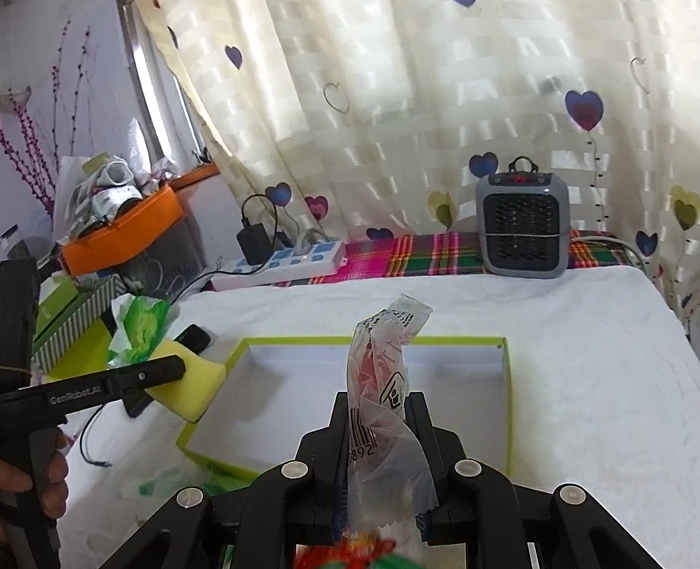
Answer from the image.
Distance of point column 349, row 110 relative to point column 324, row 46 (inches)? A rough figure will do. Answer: 4 in or so.
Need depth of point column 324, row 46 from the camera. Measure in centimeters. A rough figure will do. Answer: Around 42 cm.
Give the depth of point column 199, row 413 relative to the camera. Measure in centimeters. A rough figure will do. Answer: That's 23 cm.
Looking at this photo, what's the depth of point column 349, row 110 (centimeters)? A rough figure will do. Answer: Approximately 47 cm.
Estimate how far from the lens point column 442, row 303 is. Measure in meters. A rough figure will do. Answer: I'd estimate 0.40 m.
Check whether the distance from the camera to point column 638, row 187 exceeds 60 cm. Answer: No.
